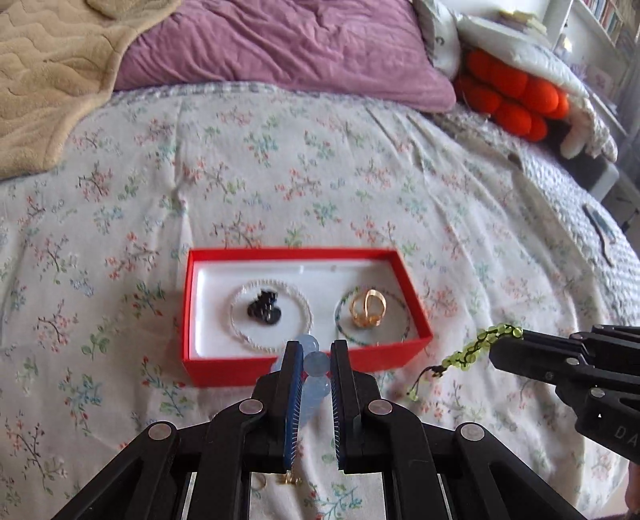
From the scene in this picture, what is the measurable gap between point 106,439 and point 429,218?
0.432m

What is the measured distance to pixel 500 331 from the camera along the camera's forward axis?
0.447 ft

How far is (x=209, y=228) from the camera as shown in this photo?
0.953ft

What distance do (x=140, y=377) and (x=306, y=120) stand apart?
401mm

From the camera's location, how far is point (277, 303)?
0.739ft

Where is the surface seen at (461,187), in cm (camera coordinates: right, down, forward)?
(23.4, -13.5, 43.4)

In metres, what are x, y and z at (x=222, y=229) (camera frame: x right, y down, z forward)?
(-0.103, -0.041, 0.293)

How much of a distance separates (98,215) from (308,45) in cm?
51.8

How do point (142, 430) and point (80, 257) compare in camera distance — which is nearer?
point (142, 430)

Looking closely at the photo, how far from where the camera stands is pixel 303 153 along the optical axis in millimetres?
377

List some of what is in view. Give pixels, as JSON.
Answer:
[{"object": "green bracelet", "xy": [476, 348]}, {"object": "box", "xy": [304, 370]}]

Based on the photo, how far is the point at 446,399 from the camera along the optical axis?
0.752ft

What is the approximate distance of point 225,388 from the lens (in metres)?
0.203

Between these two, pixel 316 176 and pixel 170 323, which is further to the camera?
pixel 316 176

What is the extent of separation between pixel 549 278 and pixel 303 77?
1.928ft

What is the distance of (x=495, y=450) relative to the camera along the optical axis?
0.055 m

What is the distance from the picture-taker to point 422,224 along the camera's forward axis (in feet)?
1.198

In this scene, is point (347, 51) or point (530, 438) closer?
point (530, 438)
